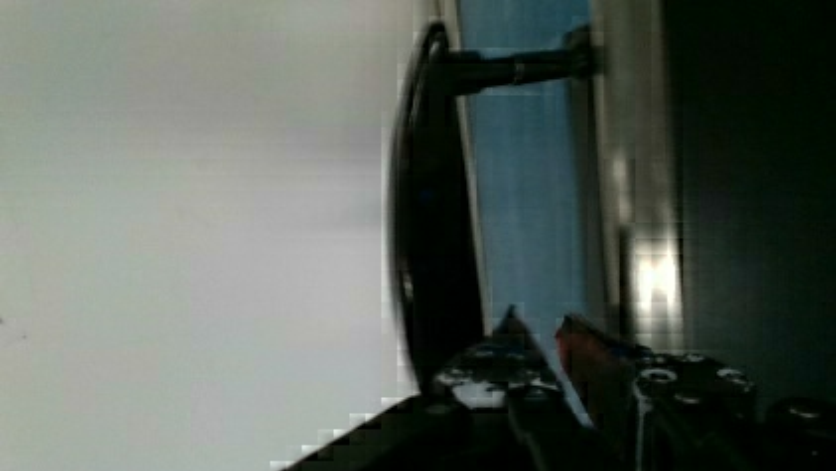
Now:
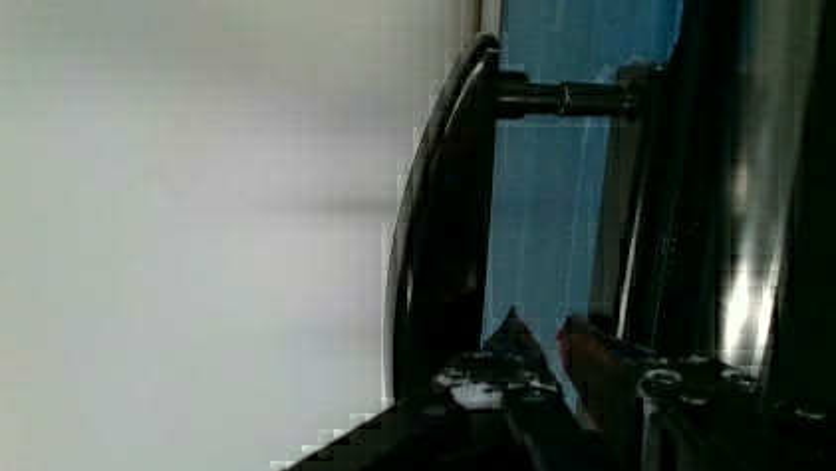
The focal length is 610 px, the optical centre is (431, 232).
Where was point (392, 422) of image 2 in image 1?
on the gripper
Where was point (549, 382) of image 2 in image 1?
on the gripper
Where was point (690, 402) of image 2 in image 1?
on the gripper
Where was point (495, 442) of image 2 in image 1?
on the gripper
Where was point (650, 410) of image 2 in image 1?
on the gripper
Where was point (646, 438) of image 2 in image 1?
on the gripper
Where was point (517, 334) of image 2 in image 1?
on the gripper
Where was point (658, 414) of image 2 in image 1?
on the gripper
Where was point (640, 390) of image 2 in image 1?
on the gripper
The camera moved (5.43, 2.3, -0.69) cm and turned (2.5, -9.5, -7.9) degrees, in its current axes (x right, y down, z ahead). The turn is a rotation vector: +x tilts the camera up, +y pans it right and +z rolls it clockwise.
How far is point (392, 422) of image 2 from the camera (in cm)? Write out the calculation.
Same point in image 1: it moves with the camera, so can't triangulate
Depth by eye ≈ 10.3 cm
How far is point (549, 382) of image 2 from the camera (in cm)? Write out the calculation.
Same point in image 1: it moves with the camera, so can't triangulate
Depth by eye ≈ 12.0 cm
